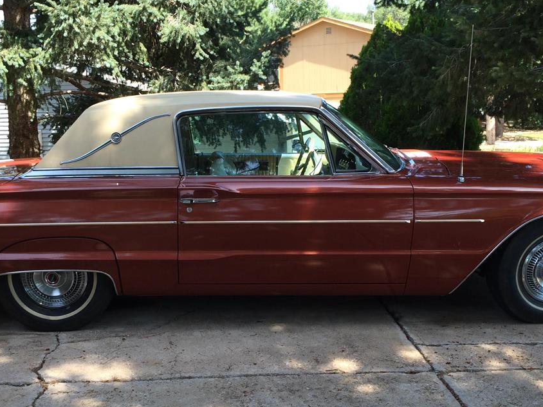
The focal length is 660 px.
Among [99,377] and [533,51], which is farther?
[533,51]

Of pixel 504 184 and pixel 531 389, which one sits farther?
pixel 504 184

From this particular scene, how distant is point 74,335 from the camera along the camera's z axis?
4495 mm

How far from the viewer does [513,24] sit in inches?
283

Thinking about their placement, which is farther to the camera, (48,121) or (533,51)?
(48,121)

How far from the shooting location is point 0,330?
461 cm

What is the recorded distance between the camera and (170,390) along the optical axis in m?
3.65

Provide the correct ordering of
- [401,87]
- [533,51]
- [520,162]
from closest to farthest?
[520,162] < [533,51] < [401,87]

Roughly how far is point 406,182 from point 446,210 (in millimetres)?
324

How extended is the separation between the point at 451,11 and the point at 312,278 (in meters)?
5.90

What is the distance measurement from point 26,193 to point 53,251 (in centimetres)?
42

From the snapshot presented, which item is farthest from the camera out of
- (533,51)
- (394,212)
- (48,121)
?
(48,121)

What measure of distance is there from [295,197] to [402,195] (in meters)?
0.71

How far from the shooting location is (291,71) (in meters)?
39.2

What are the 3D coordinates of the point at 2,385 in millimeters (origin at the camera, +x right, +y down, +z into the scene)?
(-1570, 1063, 3715)

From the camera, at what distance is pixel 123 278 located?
14.5ft

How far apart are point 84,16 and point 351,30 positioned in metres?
30.1

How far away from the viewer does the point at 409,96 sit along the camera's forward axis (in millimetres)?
9306

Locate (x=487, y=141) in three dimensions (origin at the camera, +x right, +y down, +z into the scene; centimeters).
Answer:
(841, -238, 2635)

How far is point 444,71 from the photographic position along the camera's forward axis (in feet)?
27.5

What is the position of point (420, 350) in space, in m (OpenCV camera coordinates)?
(0.95, 0.94, 4.22)

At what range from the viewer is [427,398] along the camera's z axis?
11.7 ft

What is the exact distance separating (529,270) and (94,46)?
680 cm
